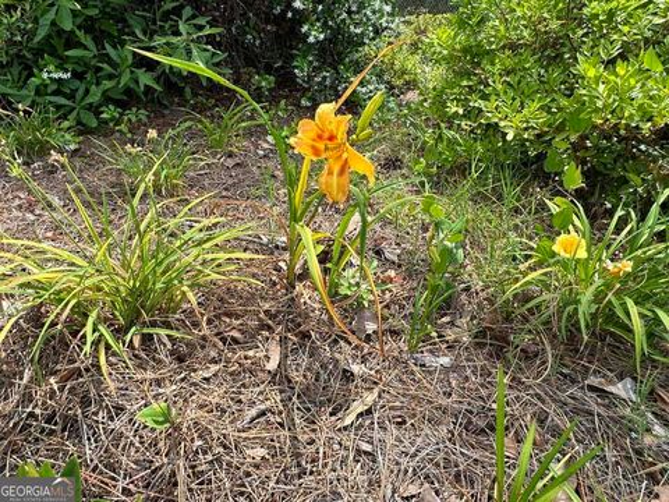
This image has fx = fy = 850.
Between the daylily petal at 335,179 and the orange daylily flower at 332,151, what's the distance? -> A string stretched from the daylily petal at 335,179 to the orange daylily flower at 332,151 would measure 0.04 m.
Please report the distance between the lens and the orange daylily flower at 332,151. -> From the lens, the orange daylily flower at 332,151 is about 1.24 m away.
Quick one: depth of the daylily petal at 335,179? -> The daylily petal at 335,179 has a depth from the camera of 1.23 m.
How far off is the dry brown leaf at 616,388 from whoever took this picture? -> The dry brown leaf at 616,388 is at a depth of 1.36 m.
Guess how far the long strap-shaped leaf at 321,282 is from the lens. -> The range from the camera to the long strap-shaped leaf at 321,282 is 1.25 m.
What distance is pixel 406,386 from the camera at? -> The range from the camera to pixel 406,386 is 1.35 m.
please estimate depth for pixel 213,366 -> In camera coordinates, pixel 213,366 has a depth of 1.35 m.
